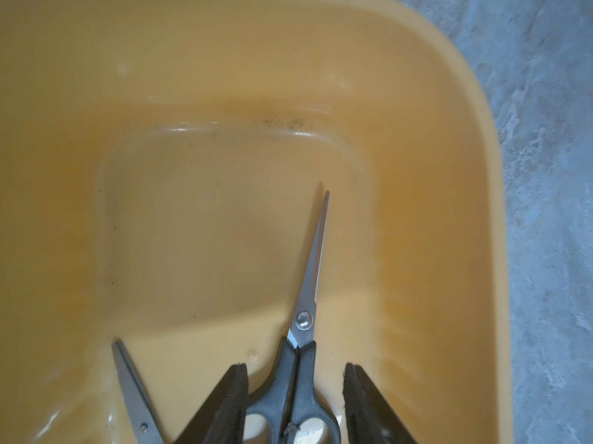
Prompt: Could you tell me how far apart point [328, 80] and point [98, 190] really are, in centimeters? Digits only.
Response: 10.6

Prompt: Can you see whether point [312, 206] or point [328, 80] is farther from the camera?
Response: point [312, 206]

Prompt: Is point [340, 34] farther from the camera than point [162, 177], or is it the other way around?
Response: point [162, 177]

Prompt: What's the depth of point [532, 353] in this frame, in centimeters? Digits only.
Response: 14.6

Prompt: what depth is point [98, 190] at
(in centimeters) Digits only.
Response: 10.9

Prompt: How far would I have to move to get from point [532, 353] to point [312, 206] in a straight line, in centimeters? Digits only.
Response: 16.0

Prompt: Tell me how far into the scene point [165, 419] sits, measured from the camera. (in centimeters) Digits only.
Response: 11.2

